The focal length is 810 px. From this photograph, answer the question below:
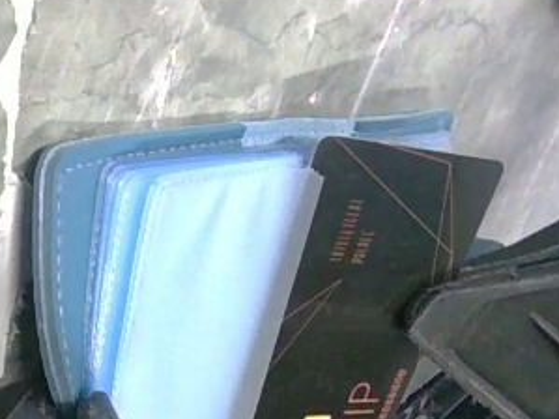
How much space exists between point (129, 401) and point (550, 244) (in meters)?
0.127

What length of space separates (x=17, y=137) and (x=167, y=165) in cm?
3.2

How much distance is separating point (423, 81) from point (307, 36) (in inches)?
2.94

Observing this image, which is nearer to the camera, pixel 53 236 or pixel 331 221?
pixel 53 236

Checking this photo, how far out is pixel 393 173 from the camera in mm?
190

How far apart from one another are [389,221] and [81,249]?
8.4cm

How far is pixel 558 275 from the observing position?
0.707 feet

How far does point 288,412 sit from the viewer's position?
19.8 centimetres

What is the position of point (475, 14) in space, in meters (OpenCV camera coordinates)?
(0.056, -0.057, 0.266)

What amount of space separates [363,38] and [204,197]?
0.074m

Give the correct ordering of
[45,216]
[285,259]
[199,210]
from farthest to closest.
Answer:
[285,259], [199,210], [45,216]

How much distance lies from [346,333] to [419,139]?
6.8 centimetres

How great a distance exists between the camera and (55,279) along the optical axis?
12.8 cm

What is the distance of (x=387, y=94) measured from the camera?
0.231 metres

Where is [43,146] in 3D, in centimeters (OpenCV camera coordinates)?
(-3.7, -1.0, 12.4)

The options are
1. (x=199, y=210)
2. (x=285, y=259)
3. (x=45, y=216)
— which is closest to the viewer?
(x=45, y=216)

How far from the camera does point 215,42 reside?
6.10 inches

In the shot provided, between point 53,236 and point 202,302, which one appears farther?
point 202,302

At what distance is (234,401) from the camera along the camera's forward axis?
0.610ft

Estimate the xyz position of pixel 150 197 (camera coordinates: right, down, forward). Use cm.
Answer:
(-2.2, -0.2, 14.0)

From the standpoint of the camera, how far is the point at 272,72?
0.176m

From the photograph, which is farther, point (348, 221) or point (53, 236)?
point (348, 221)

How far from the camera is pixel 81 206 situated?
130mm
